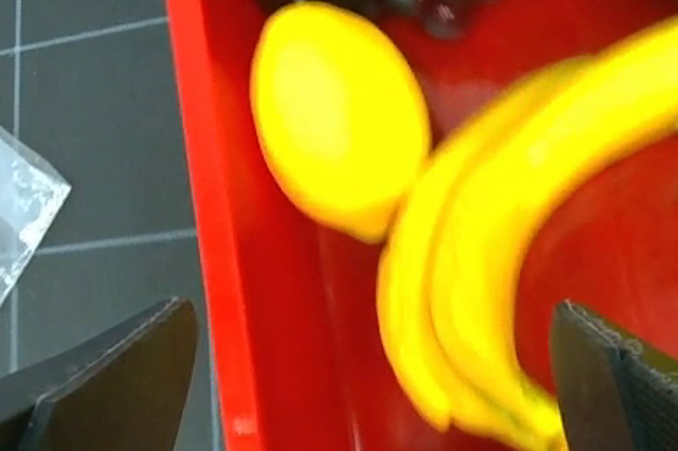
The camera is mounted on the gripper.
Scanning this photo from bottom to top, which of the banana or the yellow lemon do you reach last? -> the yellow lemon
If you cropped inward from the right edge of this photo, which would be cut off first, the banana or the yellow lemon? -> the banana
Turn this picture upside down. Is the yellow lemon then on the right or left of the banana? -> right
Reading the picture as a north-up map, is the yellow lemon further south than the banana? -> no
